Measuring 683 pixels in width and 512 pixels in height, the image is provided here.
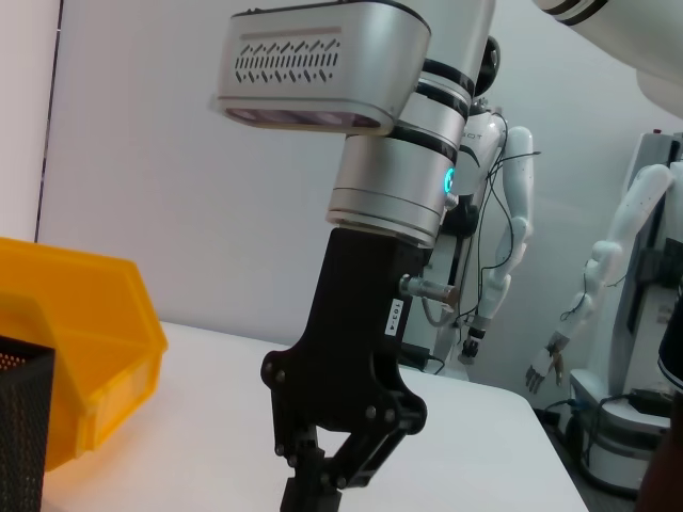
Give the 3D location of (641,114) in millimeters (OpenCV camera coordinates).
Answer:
(1260, -591, 2694)

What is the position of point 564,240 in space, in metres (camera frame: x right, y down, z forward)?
(0.983, -0.077, 2.802)

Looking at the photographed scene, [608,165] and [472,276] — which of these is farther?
[608,165]

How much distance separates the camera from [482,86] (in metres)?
2.093

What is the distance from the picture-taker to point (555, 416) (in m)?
2.894

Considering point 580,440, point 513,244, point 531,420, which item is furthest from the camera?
point 580,440

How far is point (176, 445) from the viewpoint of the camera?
0.474 m

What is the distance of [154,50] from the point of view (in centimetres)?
74.0

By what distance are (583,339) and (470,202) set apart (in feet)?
3.219

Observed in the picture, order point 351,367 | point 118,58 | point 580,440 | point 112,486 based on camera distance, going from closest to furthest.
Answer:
point 351,367, point 112,486, point 118,58, point 580,440

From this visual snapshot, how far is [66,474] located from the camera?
1.357 feet

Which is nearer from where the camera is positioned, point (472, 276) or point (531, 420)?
point (531, 420)

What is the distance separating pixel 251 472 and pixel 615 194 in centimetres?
264.9

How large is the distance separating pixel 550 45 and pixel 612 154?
1.702ft

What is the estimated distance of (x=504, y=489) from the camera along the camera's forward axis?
1.622 feet

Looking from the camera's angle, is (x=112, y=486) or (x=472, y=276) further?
(x=472, y=276)

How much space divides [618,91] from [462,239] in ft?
3.145

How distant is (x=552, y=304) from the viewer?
284.1cm

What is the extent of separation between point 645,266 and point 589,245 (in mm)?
376

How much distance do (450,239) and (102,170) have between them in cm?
182.8

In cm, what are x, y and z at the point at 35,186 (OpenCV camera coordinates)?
(-34.6, -8.4, 76.1)

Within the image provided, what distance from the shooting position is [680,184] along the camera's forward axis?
91.96 inches

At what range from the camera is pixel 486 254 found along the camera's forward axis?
2396mm
